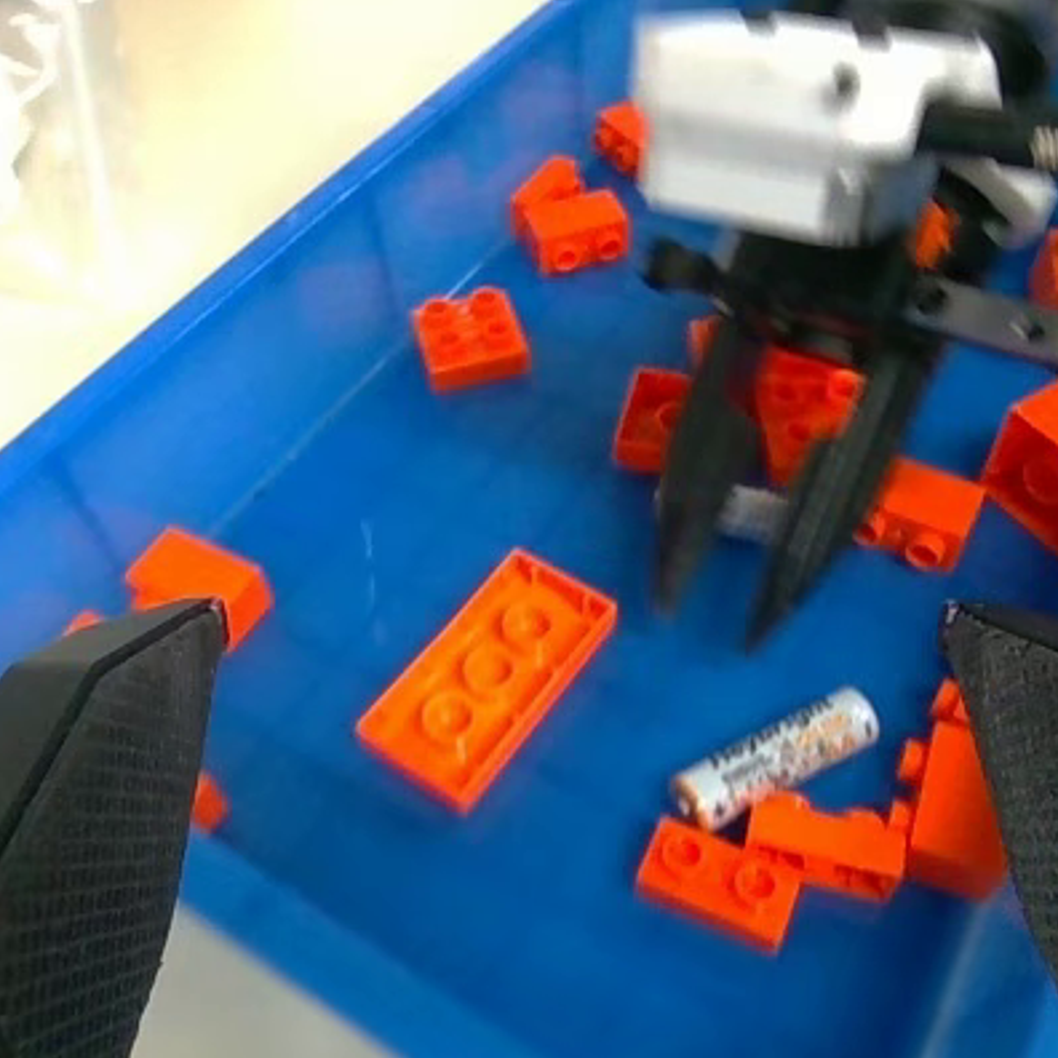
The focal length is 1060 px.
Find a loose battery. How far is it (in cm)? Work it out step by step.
Position in the image: (776, 752)
Edge pixels: (679, 811), (874, 712)
Size in the image = sqrt((874 - 679)**2 + (811 - 712)**2) = 219 px
True size ~ 4.8 cm
Distance = focal length * true size / size in the image = 1060 * 4.8 / 219 = 23.2 cm
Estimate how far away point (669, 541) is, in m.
0.248
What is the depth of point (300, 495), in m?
0.288
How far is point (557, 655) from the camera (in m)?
0.237
